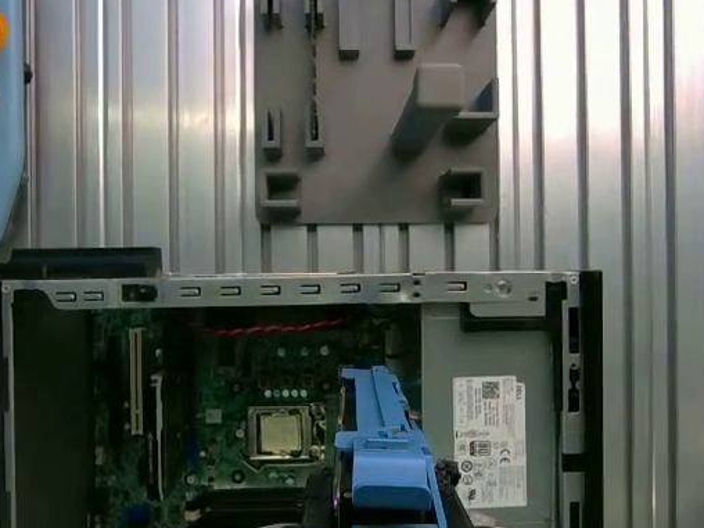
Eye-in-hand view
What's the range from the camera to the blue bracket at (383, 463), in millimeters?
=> 134
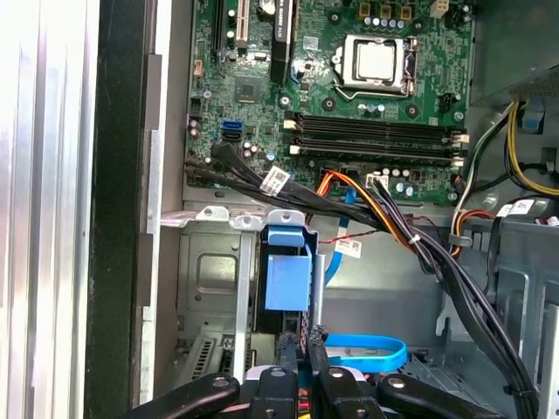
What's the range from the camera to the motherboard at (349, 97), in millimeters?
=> 299
